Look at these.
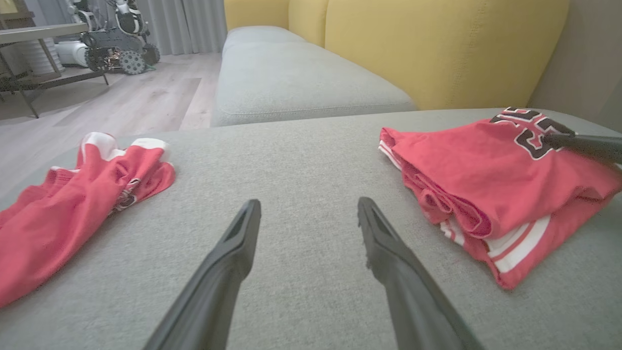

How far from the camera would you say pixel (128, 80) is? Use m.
2.096m
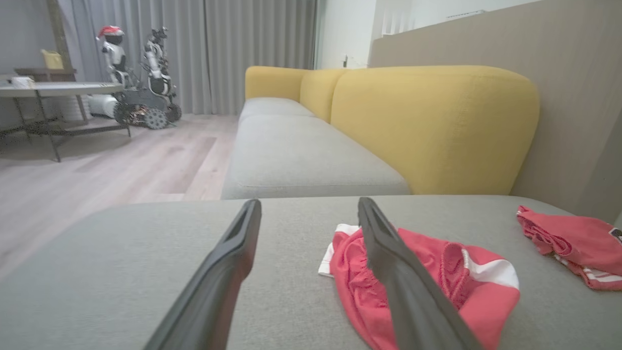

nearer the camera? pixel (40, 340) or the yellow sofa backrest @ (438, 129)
pixel (40, 340)
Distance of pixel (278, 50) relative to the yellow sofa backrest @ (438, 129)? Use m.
3.280m
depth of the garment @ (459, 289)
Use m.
0.233m
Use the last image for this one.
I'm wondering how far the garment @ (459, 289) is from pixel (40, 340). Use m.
0.404m
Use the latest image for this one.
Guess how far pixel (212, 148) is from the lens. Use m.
2.042m
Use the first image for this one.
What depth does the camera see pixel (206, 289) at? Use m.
0.061m
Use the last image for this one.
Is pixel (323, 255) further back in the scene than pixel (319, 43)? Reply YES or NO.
NO
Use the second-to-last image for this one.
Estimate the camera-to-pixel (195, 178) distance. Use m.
0.282m
